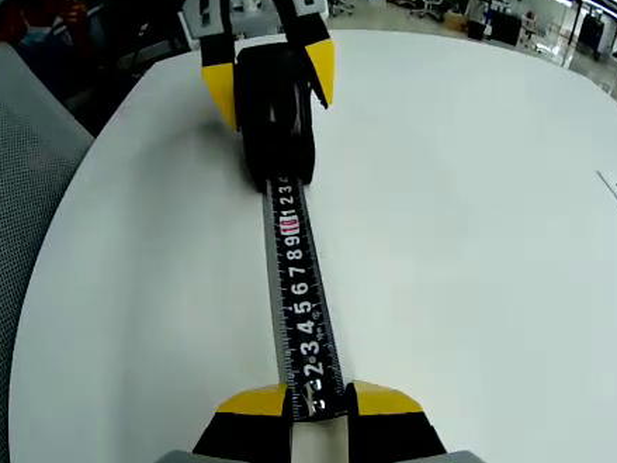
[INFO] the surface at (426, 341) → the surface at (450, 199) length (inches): 4.1
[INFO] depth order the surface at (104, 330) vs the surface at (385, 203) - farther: surface at (385, 203)
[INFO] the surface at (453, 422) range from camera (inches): 4.2
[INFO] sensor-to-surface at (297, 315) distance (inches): 5.2
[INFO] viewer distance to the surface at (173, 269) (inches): 6.5
